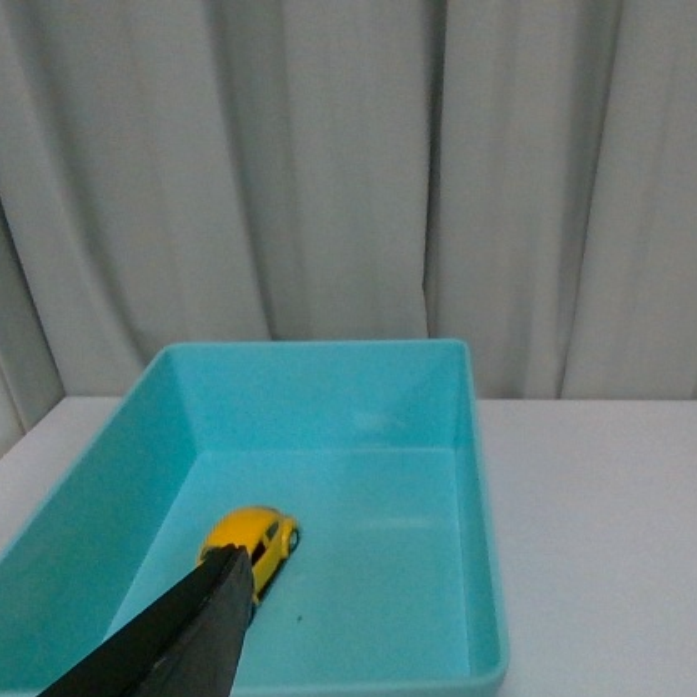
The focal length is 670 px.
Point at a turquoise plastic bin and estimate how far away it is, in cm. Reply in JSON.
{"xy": [374, 662], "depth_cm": 38.2}
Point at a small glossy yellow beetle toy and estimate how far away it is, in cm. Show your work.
Location: (259, 529)
Endpoints: (217, 524), (279, 565)
Apparent size = sqrt((279 - 217)^2 + (565 - 524)^2) = 74 px
Actual size ≈ 4.8 cm
Depth = focal length * actual size / apparent size = 670 * 4.8 / 74 = 43.5 cm
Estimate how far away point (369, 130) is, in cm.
47.6
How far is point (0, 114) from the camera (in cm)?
47.6
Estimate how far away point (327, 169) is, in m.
0.490
